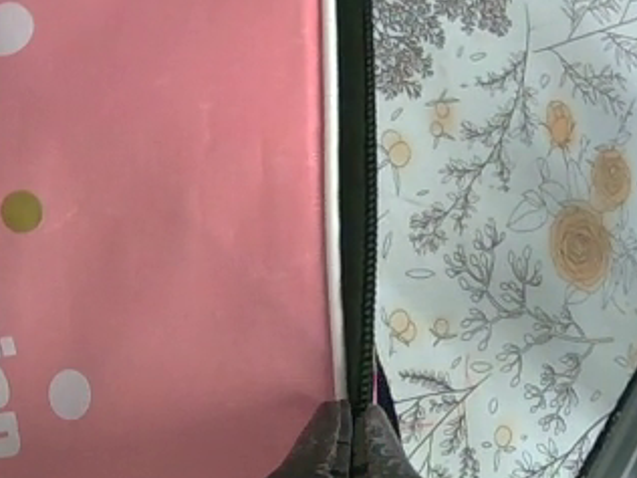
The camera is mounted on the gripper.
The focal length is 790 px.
From where the picture was taken, the cover at (75, 134) is about 16.3 centimeters away.
Between the surface at (240, 446) and the cover at (75, 134), the distance is 7.1 centimeters.
Comparing how far the surface at (462, 295) and the surface at (605, 19) are from the camera, the farther is the surface at (605, 19).
